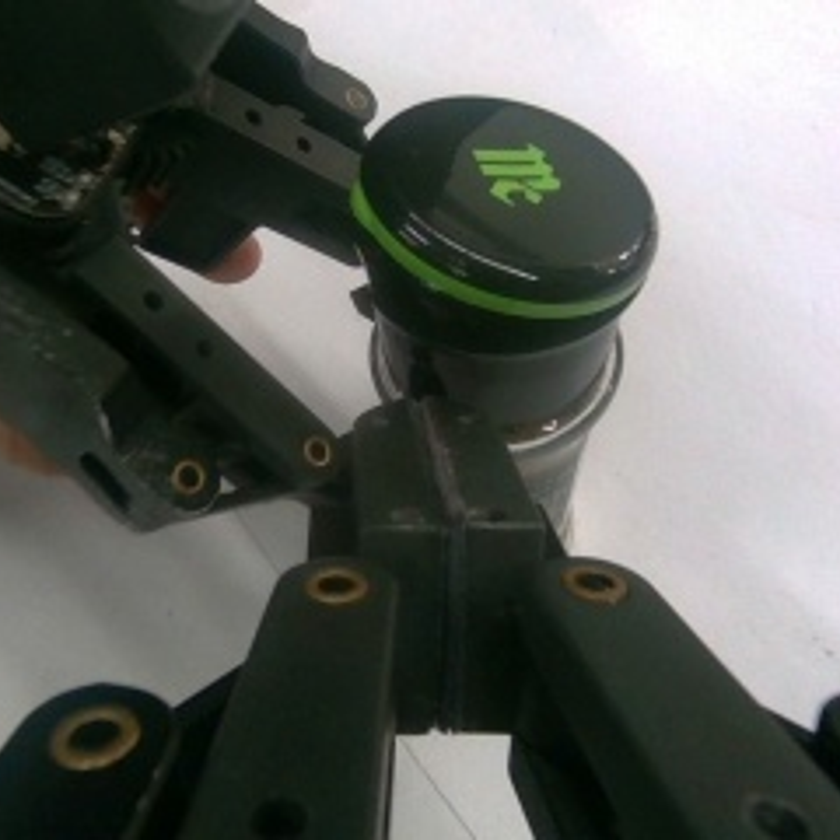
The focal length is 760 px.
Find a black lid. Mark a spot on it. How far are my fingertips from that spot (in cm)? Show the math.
Where the fingertips would meet: at (409, 463), depth: about 11.2 cm
Black lid: at (502, 201), depth: about 9.8 cm
Ahead = object depth - fingertip depth = 9.8 - 11.2 = -1.4 cm
Right of the fingertips: about 1.1 cm
Down from the fingertips: about -3.5 cm
Total distance = sqrt(ahead^2 + right^2 + down^2) = sqrt((-1.4)^2 + 1.1^2 + (-3.5)^2) = 3.9 cm
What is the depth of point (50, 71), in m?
0.08
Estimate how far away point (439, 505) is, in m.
0.08
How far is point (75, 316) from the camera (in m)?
0.10
